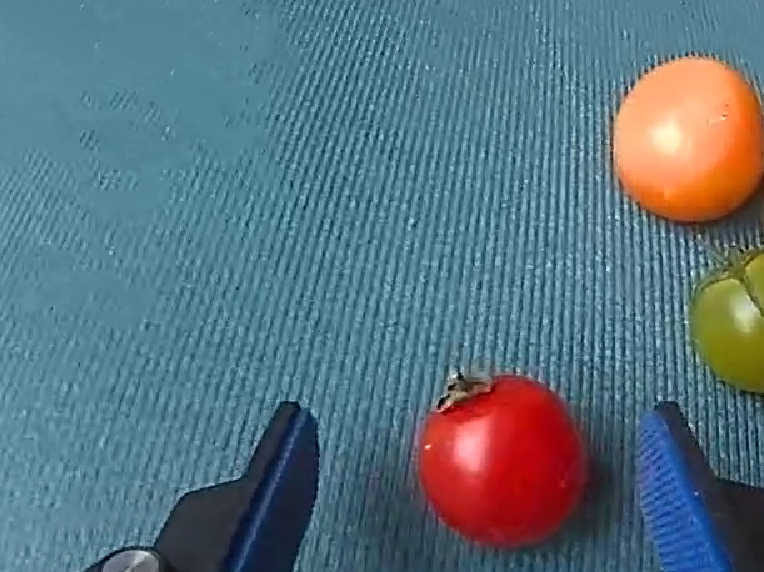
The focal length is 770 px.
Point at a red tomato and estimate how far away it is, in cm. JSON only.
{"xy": [503, 461], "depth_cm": 12.0}
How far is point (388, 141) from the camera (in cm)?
18.9
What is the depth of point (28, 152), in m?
0.173
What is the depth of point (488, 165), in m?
0.188
